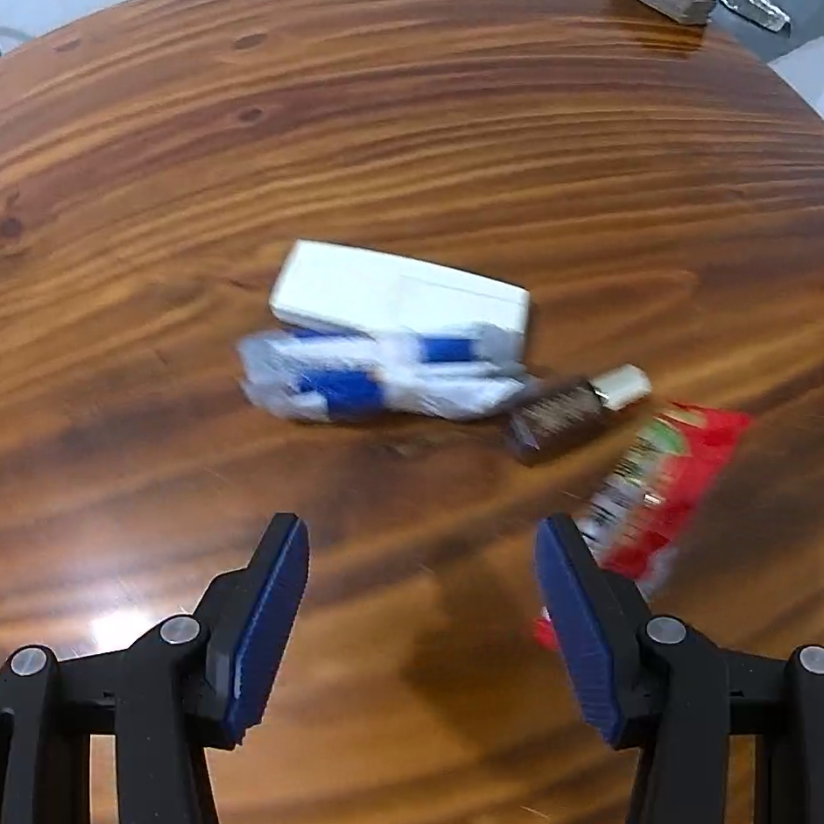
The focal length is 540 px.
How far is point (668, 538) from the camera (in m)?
0.167
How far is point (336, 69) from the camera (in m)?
0.317
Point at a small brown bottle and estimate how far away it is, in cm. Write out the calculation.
Position in the image: (565, 414)
Endpoints: (564, 380), (588, 439)
Apparent span = √((588 − 564)² + (439 − 380)²) = 64 px
Actual span ≈ 2.4 cm
Depth = focal length × actual span / apparent span = 540 × 2.4 / 64 = 20.2 cm
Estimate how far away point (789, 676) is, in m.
0.061
